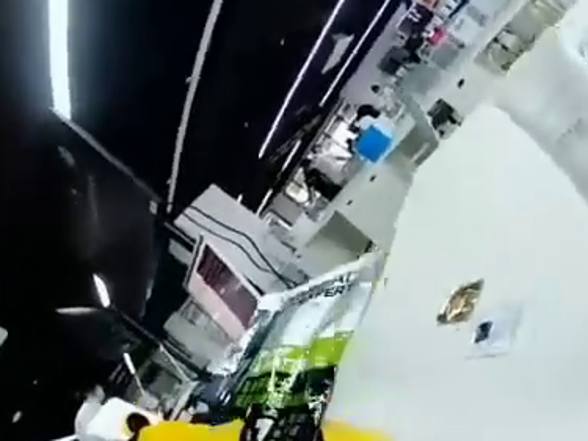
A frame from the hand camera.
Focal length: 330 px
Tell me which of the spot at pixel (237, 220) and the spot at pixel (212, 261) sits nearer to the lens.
It's the spot at pixel (212, 261).
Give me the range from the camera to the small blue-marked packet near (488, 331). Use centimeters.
29.1 centimeters, roughly.
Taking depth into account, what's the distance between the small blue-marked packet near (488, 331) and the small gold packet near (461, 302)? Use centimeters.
~8.9 centimeters
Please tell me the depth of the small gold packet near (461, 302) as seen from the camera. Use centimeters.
Looks like 37.9 centimeters.
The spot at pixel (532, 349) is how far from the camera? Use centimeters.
It's roughly 21.7 centimeters from the lens.
